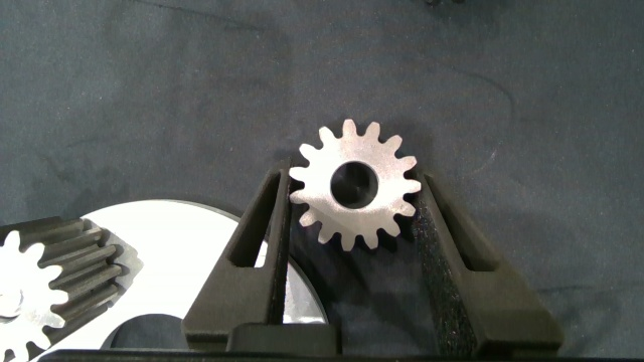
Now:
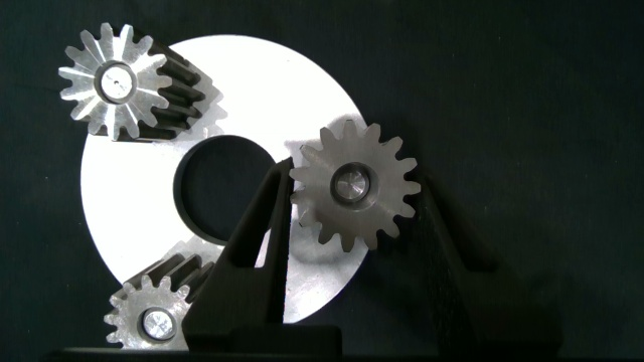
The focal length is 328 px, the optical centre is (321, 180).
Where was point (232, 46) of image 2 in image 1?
[155, 212]
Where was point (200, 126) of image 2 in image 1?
[124, 302]
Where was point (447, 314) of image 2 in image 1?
on the gripper
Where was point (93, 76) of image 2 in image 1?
out of view
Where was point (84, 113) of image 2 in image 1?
out of view
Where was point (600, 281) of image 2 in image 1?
out of view
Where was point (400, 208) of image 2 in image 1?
on the gripper
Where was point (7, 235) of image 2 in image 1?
out of view
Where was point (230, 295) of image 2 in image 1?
on the gripper
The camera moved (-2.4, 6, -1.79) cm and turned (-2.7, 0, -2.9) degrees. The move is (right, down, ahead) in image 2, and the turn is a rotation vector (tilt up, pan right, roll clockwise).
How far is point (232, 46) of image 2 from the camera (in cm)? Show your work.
In image 1: (155, 212)
Lens distortion: small
Without the rotation = (155, 212) rotated by (2.7, 0, 2.9) degrees = (154, 188)
Disparity in y = 188 - 46 = 142 px
Pixels from centre = 188 - 180 = 8 px
Depth = (focal length × move down - pixels from centre × move ahead) / disparity = (328 × 6 - 8 × (-1.79)) / 142 = (1968 - (-14.32)) / 142 = 1982.32 / 142 = 14.0 cm
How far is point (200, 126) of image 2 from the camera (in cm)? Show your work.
In image 1: (124, 302)
Lens distortion: small
Without the rotation = (124, 302) rotated by (2.7, 0, 2.9) degrees = (122, 275)
Disparity in y = 275 - 126 = 149 px
Pixels from centre = 275 - 180 = 95 px
Depth = (focal length × move down - pixels from centre × move ahead) / disparity = (328 × 6 - 95 × (-1.79)) / 149 = (1968 - (-170.05)) / 149 = 2138.05 / 149 = 14.3 cm
